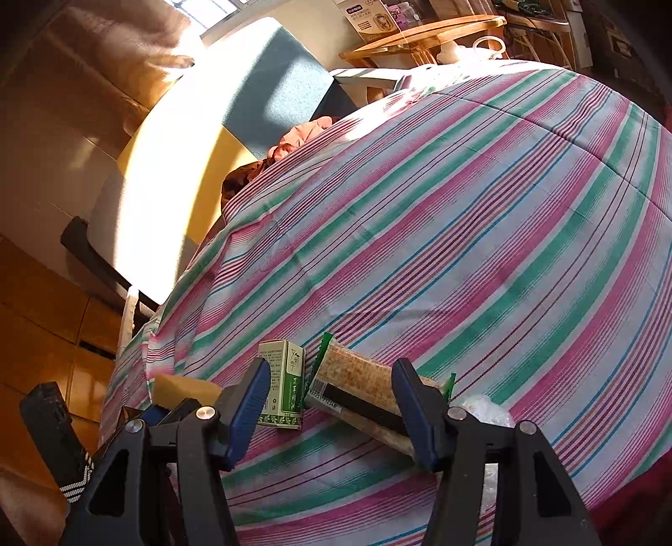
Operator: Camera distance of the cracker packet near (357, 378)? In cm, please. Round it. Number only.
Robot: 16
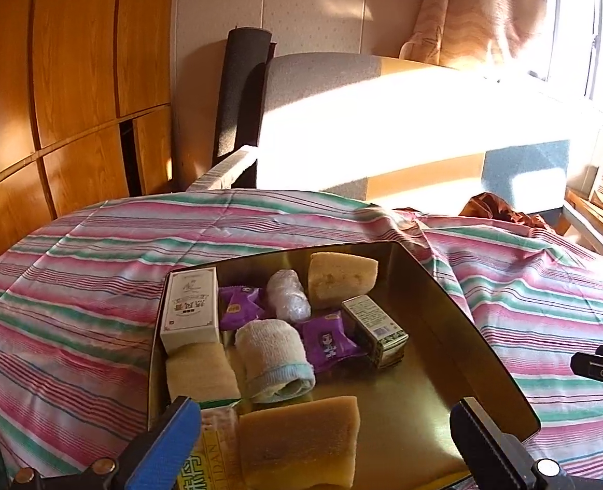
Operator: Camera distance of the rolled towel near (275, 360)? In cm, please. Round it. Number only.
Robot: 23
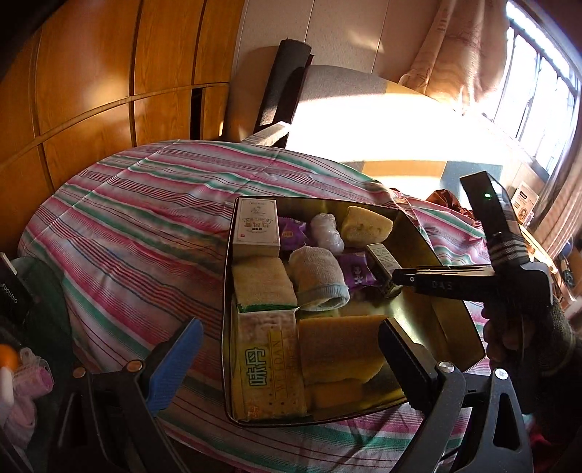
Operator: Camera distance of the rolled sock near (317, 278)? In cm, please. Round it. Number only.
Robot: 23
